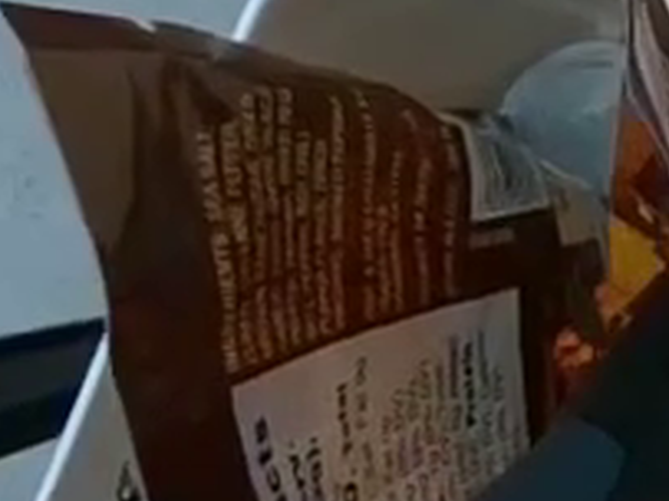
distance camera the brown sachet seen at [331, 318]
0.120 m.
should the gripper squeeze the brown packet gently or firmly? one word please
gently
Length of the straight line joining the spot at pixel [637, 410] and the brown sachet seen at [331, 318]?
0.053 m.
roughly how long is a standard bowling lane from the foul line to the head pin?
it's about 18 metres, or 60 feet.
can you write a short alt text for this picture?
a blurry close-up of a brown packet turned on its side, with pale printed text and a white panel.
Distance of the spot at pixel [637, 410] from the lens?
0.072 m.
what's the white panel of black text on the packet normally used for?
it's a printed panel that gives people information about the product.
